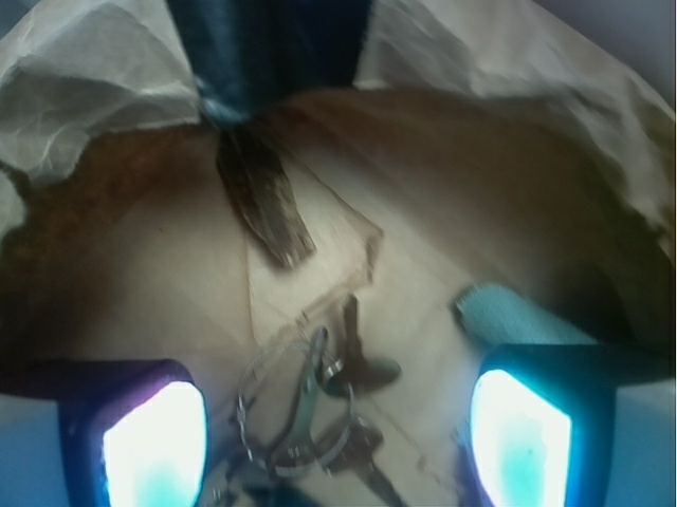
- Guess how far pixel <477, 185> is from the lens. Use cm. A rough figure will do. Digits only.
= 14
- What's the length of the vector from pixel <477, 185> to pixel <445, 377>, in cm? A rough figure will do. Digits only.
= 9
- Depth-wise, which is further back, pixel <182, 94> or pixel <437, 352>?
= pixel <437, 352>
